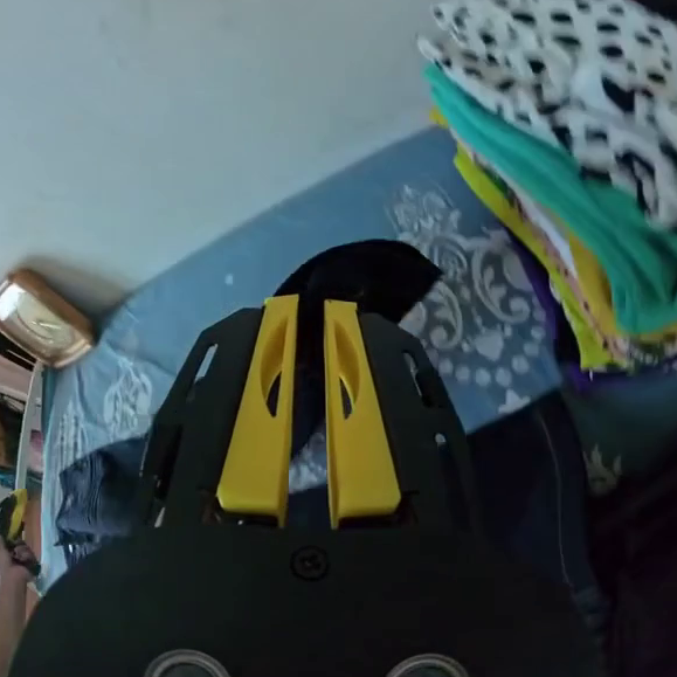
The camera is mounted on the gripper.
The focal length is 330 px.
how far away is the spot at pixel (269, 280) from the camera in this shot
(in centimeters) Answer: 60.4
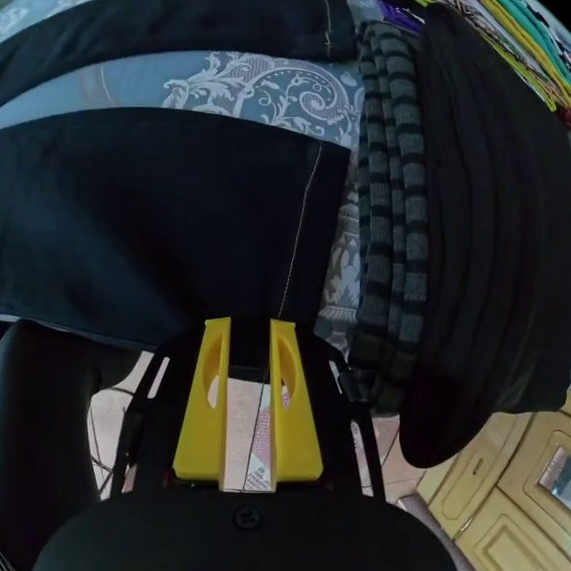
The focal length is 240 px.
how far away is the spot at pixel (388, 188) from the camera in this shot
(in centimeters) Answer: 20.1
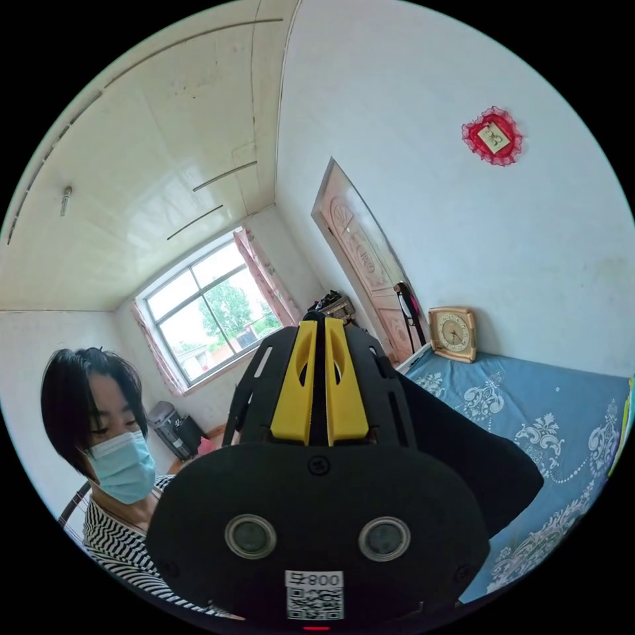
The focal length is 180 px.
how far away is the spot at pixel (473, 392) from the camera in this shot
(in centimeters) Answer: 112.0
